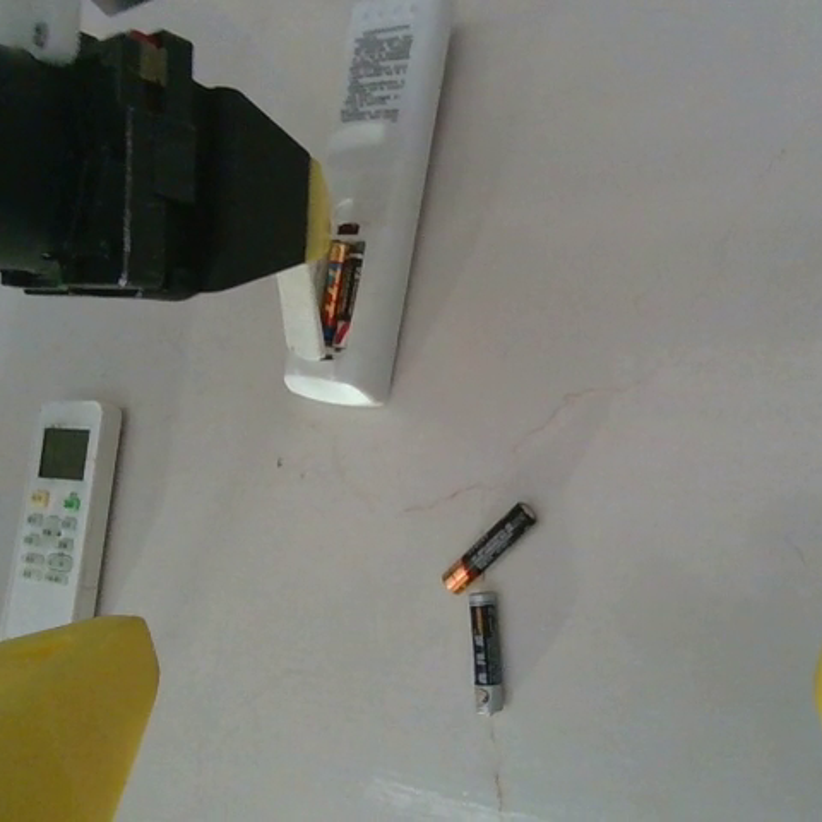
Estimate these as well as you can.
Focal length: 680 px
**Tell me if the tool tip is pointed at the battery located at (519, 521) with no more than 3 centimeters of miss. Return a boolean.**
False

**Relative to my fingertips, how far to the side is the white remote located at (74, 452)?**
Left by 21.2 centimeters.

**Measured only along the gripper's pointing direction, how far away from the fingertips is the battery located at (519, 521)?**
Roughly 13.4 centimeters.

**if the hand moves 34 centimeters straight ahead, does it still fall short of the white remote located at (74, 452)
Return a boolean.**
False

